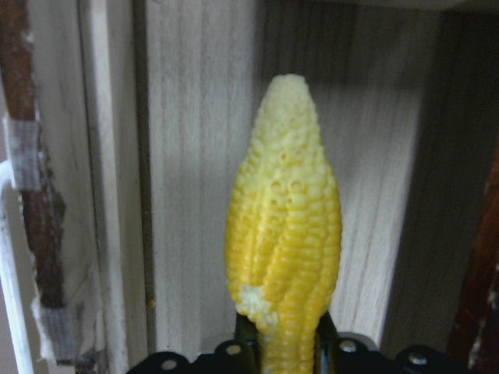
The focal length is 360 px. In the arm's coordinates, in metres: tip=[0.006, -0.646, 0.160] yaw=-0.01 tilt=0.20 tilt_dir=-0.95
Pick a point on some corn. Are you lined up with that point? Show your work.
Corn: pixel (284, 233)
Going straight down, the gripper lands at: (265, 273)
Gap right in the picture ≈ -0.005 m, ignoring height (the point only appears right of the landing spot because of the viewpoint)
Gap up in the picture ≈ 0.054 m
Picture right, in the arm's axes = (cos(yaw), sin(yaw)) = (cos(-0.01), sin(-0.01)) = (1.000, -0.010)
Picture up, in the arm's axes = (-sin(yaw), cos(yaw)) = (0.010, 1.000)
Move = gap right × picture right + gap up × picture up = -0.005 × (1.000, -0.010) + 0.054 × (0.010, 1.000) = (-0.004, 0.054) m
Target = tip + move = (0.006, -0.646) + (-0.004, 0.054) = (0.002, -0.592) m
Length of the move = √((-0.004)² + 0.054²) = 0.054 m
Lined up (within 0.02 m)? 0.054 ≥ 0.02, so no
